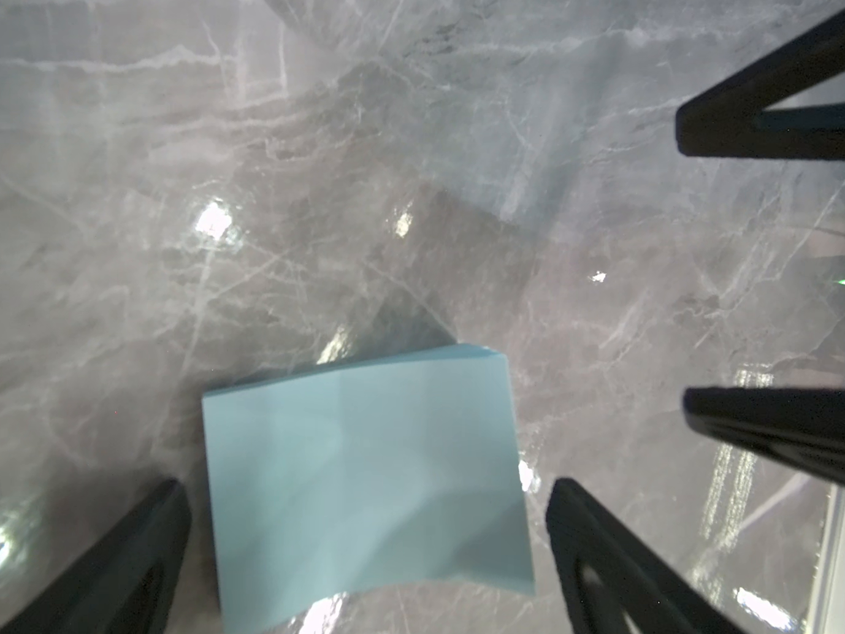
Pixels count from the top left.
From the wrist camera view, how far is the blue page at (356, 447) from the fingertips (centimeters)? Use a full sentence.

Distance from the claw tips to the blue page at (356, 447) is estimated at 1.3 centimeters.

